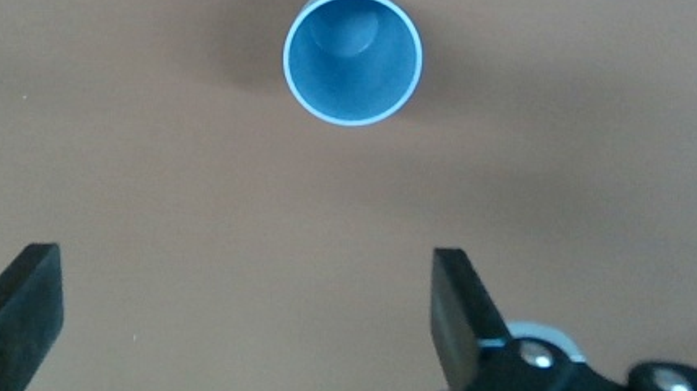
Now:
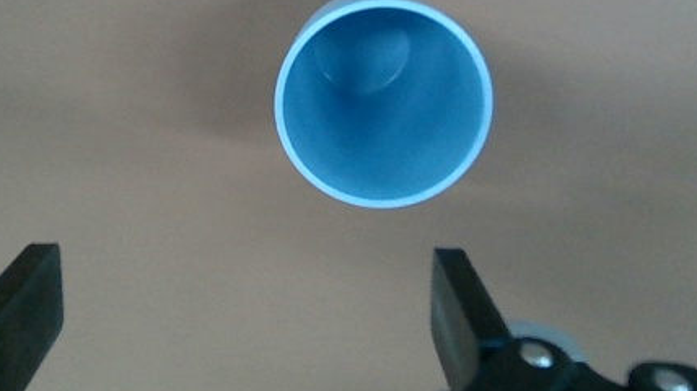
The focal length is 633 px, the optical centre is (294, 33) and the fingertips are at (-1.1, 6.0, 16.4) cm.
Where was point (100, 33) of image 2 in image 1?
[154, 12]
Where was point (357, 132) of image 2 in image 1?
[339, 83]
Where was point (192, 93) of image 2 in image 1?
[222, 57]
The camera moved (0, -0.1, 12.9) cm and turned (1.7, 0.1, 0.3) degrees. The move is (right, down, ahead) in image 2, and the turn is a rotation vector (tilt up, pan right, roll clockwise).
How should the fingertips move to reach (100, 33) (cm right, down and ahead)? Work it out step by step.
In image 1: (154, 12)
Lens distortion: small
Corrected for the turn = (154, 12) rotated by (-1.7, -0.1, -0.3) degrees = (153, 32)
Parallax in x = 153 - 100 = 53 px
Pixels from centre = 153 - 294 = -141 px
Depth = (focal length * move right - pixels from centre * move ahead) / parallax = (633 * 0 - (-141) * 12.9) / 53 = (0 - (-1818.9)) / 53 = 1818.9 / 53 = 34.3 cm
Right of the camera = (x - centre x) * depth / focal length = (100 - 294) * 34.3 / 633 = -10.5 cm
Down from the camera = (y - centre y) * depth / focal length = (33 - 33) * 34.3 / 633 = 0.0 cm
From the fingertips = (right, down, depth) - fingertips = (-10.5, 0.0, 34.3) - (-1.1, 6.0, 16.4) = (-9.4, -6.0, 17.9) cm
Between the fingers? no
